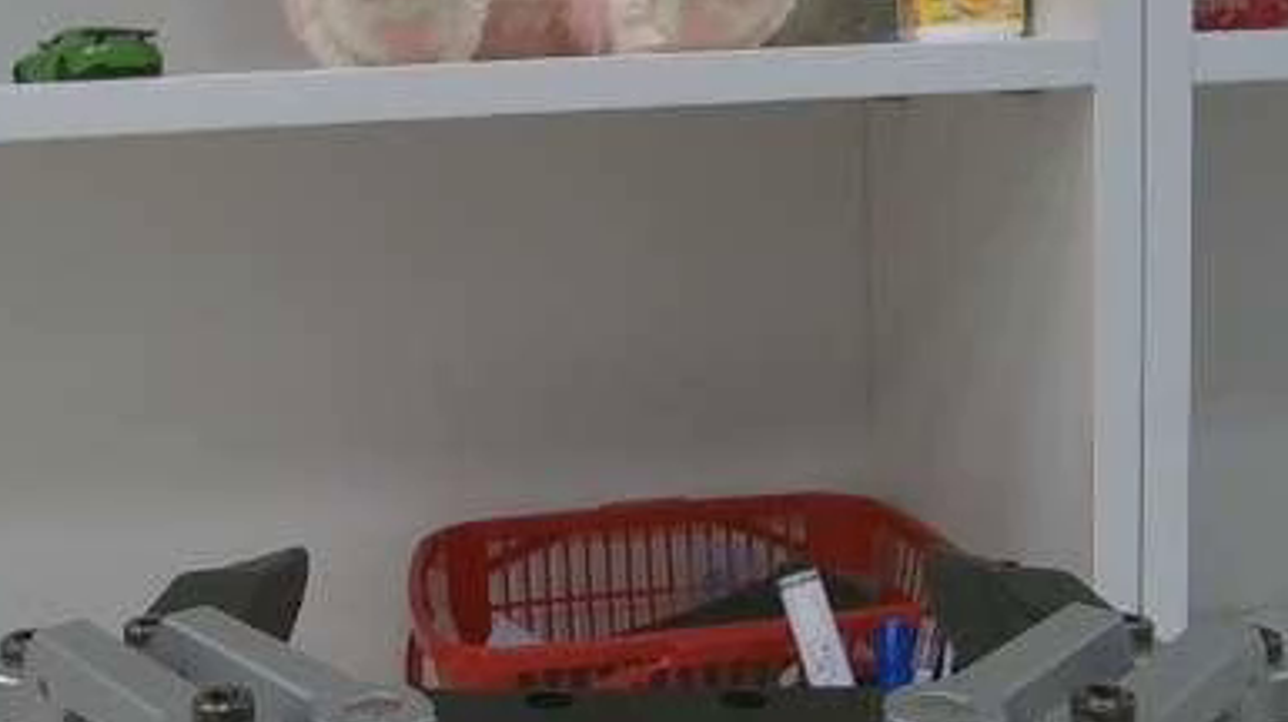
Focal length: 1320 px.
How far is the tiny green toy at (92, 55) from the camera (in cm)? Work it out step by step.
Real size ≈ 5.5 cm
Endpoints: (28, 55), (162, 55)
Apparent size = 162 - 28 = 134 px
Depth = focal length * real size / apparent size = 1320 * 5.5 / 134 = 54.2 cm
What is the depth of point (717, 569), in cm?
71.8
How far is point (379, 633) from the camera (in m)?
0.715
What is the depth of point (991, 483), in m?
0.586
